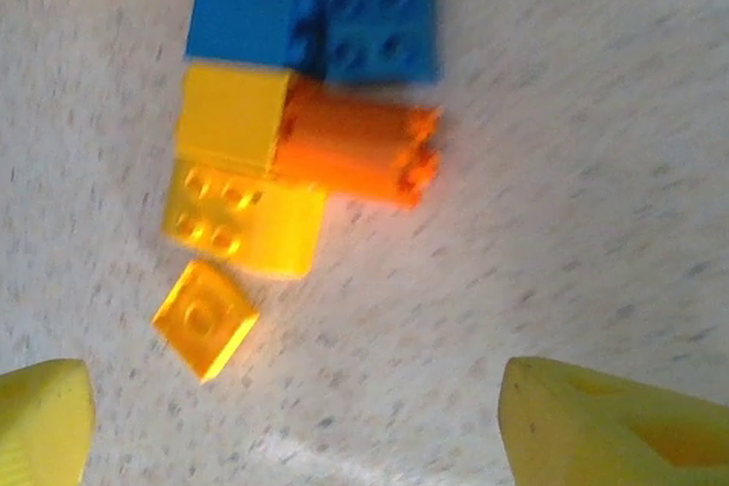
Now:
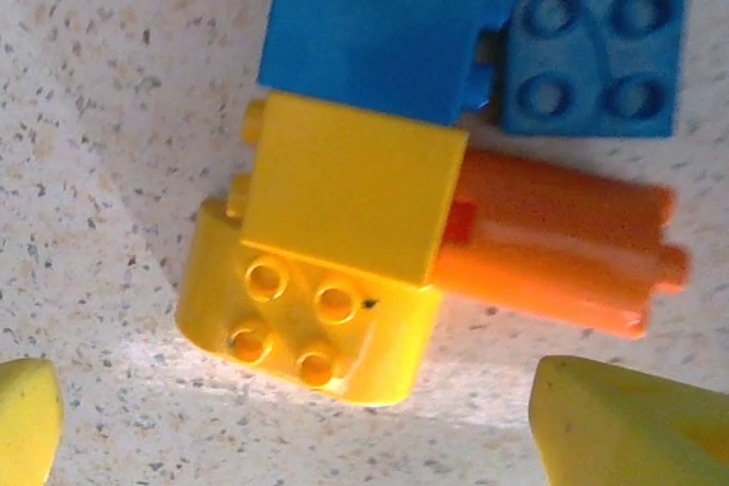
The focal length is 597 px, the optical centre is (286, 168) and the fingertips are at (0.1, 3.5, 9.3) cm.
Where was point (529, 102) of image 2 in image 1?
[338, 60]
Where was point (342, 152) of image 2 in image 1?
[225, 92]
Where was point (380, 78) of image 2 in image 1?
[243, 48]
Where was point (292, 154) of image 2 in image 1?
[201, 96]
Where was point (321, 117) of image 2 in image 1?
[216, 73]
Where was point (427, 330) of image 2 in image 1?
[306, 225]
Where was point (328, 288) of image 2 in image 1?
[229, 187]
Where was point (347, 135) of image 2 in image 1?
[227, 82]
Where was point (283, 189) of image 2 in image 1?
[195, 117]
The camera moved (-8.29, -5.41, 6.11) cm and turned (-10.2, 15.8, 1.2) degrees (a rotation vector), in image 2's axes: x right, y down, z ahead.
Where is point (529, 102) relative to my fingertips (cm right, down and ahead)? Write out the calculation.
Same point in image 1: (338, 60)
Lens distortion: small
With the camera's turn undone = (338, 60) rotated by (10.2, -15.8, -1.2) degrees = (166, -57)
Shift in x = 166 - 529 = -363 px
Pixels from centre = 166 - 286 = -120 px
Depth = (focal length * move right - pixels from centre * move ahead) / shift = (597 * (-8.29) - (-120) * 6.11) / (-363) = (-4949.13 - (-733.2)) / (-363) = -4215.93 / (-363) = 11.6 cm
Right of the camera = (x - centre x) * depth / focal length = (529 - 286) * 11.6 / 597 = 4.7 cm
Down from the camera = (y - centre y) * depth / focal length = (102 - 168) * 11.6 / 597 = -1.3 cm
Offset = (right, down, depth) - fingertips = (4.7, -1.3, 11.6) - (0.1, 3.5, 9.3) = (4.6, -4.8, 2.3) cm
If I closed now, would that point be between the fingertips? no
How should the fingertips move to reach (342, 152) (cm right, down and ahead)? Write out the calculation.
Same point in image 1: (225, 92)
Lens distortion: small
With the camera's turn undone = (225, 92) rotated by (10.2, -15.8, -1.2) degrees = (39, -27)
Shift in x = 39 - 342 = -303 px
Pixels from centre = 39 - 286 = -247 px
Depth = (focal length * move right - pixels from centre * move ahead) / shift = (597 * (-8.29) - (-247) * 6.11) / (-303) = (-4949.13 - (-1509.17)) / (-303) = -3439.96 / (-303) = 11.4 cm
Right of the camera = (x - centre x) * depth / focal length = (342 - 286) * 11.4 / 597 = 1.1 cm
Down from the camera = (y - centre y) * depth / focal length = (152 - 168) * 11.4 / 597 = -0.3 cm
Offset = (right, down, depth) - fingertips = (1.1, -0.3, 11.4) - (0.1, 3.5, 9.3) = (1.0, -3.8, 2.1) cm
If I closed now, would that point be between the fingertips? no
